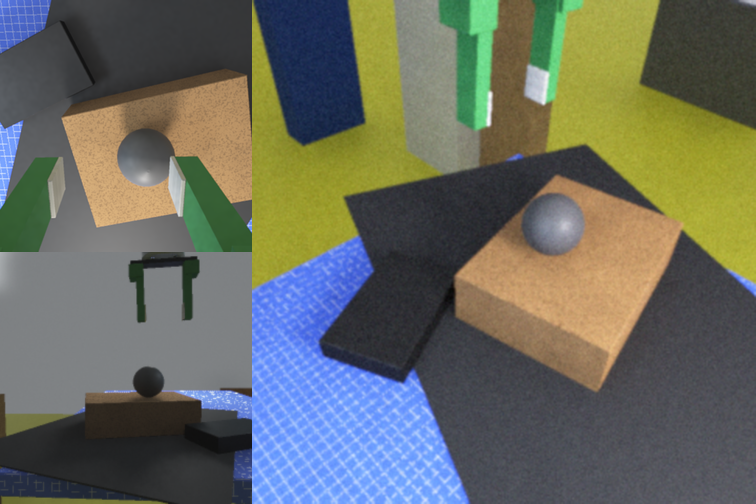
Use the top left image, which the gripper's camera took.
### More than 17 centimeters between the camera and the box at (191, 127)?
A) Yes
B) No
A

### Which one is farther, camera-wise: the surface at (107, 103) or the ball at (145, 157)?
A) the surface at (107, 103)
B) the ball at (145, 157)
A

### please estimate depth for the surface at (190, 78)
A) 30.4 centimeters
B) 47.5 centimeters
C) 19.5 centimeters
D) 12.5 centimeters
A

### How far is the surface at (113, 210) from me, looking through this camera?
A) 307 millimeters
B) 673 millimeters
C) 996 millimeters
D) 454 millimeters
A

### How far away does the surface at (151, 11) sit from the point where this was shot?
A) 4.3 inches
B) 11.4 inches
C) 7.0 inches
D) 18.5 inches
B

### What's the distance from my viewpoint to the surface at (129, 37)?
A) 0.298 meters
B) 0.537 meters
A

